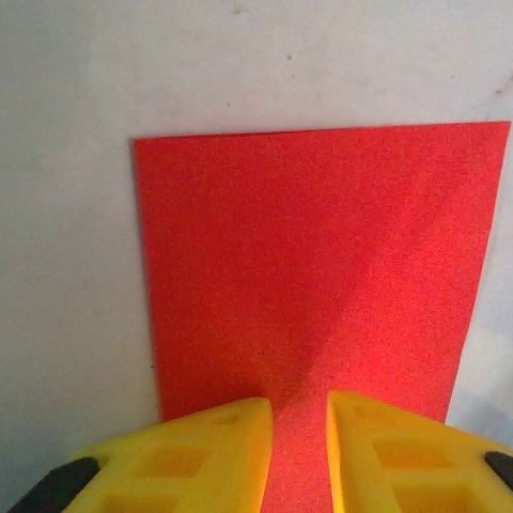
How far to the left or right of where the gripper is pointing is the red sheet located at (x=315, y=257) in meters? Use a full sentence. The lateral shift required before the jaws line up with the red sheet located at (x=315, y=257) is 0.005 m to the right.
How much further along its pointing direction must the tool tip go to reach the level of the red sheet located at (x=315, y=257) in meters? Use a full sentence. In the pointing direction, the distance still to close between the jaws and the red sheet located at (x=315, y=257) is 0.006 m.
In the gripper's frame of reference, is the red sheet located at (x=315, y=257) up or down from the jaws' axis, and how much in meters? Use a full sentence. The TCP, moving up or down in the tool frame to center on the red sheet located at (x=315, y=257), needs to go 0.036 m up.
